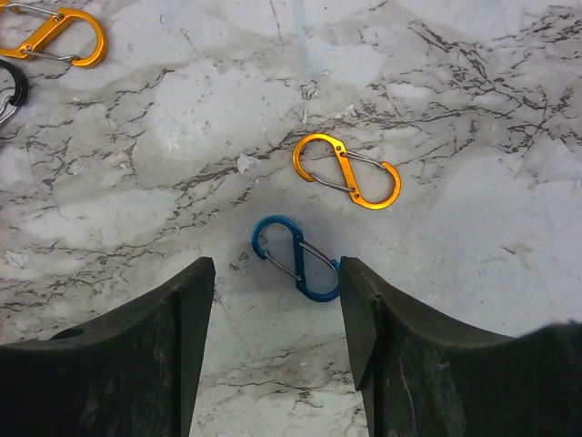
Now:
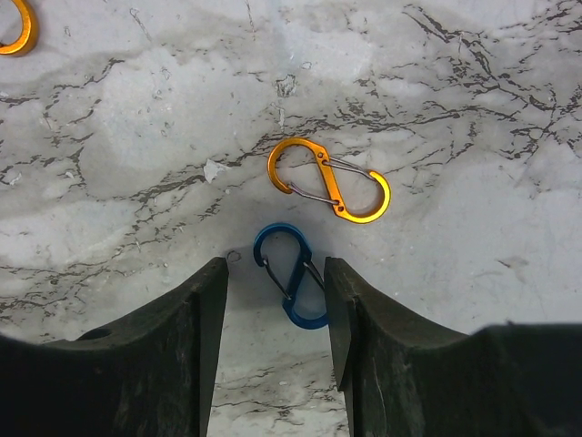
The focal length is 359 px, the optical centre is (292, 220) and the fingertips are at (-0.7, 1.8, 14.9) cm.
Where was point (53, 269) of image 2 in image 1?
[103, 250]
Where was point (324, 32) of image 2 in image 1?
[341, 45]
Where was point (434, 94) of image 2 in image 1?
[437, 96]
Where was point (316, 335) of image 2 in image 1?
[335, 315]
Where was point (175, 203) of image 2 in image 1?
[212, 191]
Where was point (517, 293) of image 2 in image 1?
[523, 279]
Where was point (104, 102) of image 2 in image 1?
[155, 104]
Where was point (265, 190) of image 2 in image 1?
[291, 180]
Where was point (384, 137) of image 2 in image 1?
[394, 134]
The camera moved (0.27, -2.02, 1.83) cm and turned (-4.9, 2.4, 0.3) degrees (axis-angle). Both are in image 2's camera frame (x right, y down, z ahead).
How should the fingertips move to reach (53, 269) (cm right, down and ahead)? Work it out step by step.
Same point in image 1: (103, 250)
Lens distortion: small
Without the rotation = (103, 250) rotated by (4.9, -2.4, -0.3) degrees = (84, 221)
Shift in y = 221 - 269 = -48 px
Pixels from centre = 221 - 220 = 1 px
Depth = (focal length * move down - pixels from centre * move ahead) / shift = (359 * (-2.02) - 1 * 1.83) / (-48) = (-725.18 - 1.83) / (-48) = -727.01 / (-48) = 15.1 cm
Right of the camera ~ -10.2 cm
Down from the camera ~ 2.1 cm
From the fingertips = (right, down, depth) - fingertips = (-10.2, 2.1, 15.1) - (-0.7, 1.8, 14.9) = (-9.5, 0.3, 0.2) cm
Between the fingers? no
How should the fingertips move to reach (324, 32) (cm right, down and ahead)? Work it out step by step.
Same point in image 1: (341, 45)
Lens distortion: small
Without the rotation = (341, 45) rotated by (4.9, -2.4, -0.3) degrees = (327, 6)
Shift in y = 6 - 32 = -26 px
Pixels from centre = 6 - 220 = -214 px
Depth = (focal length * move down - pixels from centre * move ahead) / shift = (359 * (-2.02) - (-214) * 1.83) / (-26) = (-725.18 - (-391.62)) / (-26) = -333.56 / (-26) = 12.8 cm
Right of the camera = (x - centre x) * depth / focal length = (324 - 292) * 12.8 / 359 = 1.1 cm
Down from the camera = (y - centre y) * depth / focal length = (32 - 220) * 12.8 / 359 = -6.7 cm
From the fingertips = (right, down, depth) - fingertips = (1.1, -6.7, 12.8) - (-0.7, 1.8, 14.9) = (1.8, -8.5, -2.1) cm
Between the fingers? no
